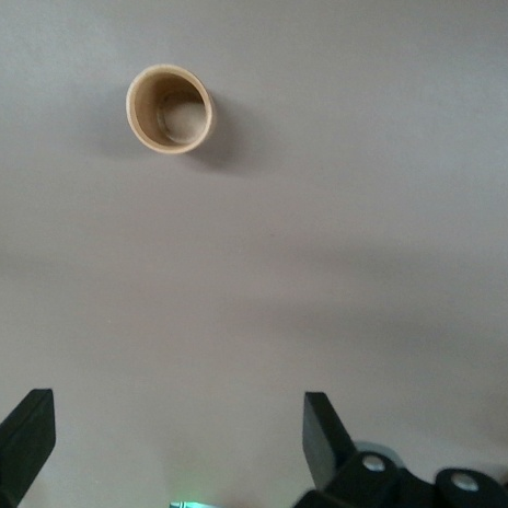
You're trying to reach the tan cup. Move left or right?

The side of the gripper that the tan cup is on is the left.

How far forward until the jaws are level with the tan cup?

Projected onto the approach axis, the distance from the fingertips to the tan cup comes to 35.8 cm.

